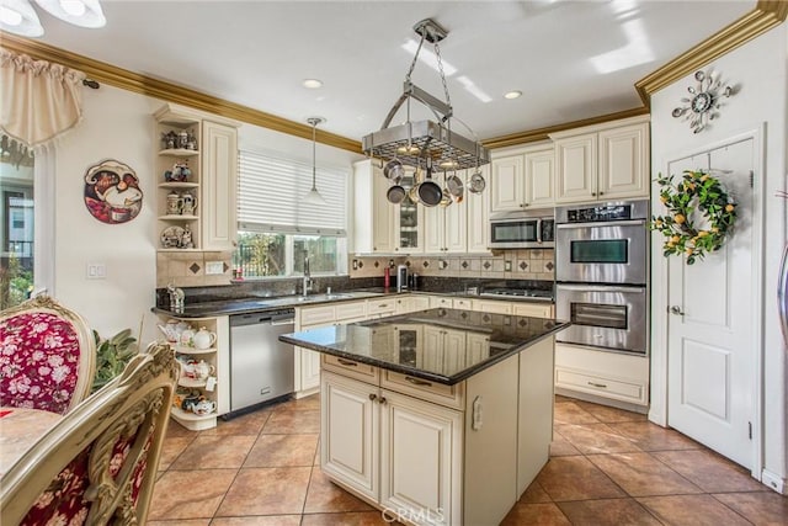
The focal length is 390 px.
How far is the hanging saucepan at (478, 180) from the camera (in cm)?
222.7
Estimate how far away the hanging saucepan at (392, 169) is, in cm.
206.4
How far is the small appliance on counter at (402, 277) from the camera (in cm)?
509.4
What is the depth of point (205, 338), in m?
2.89
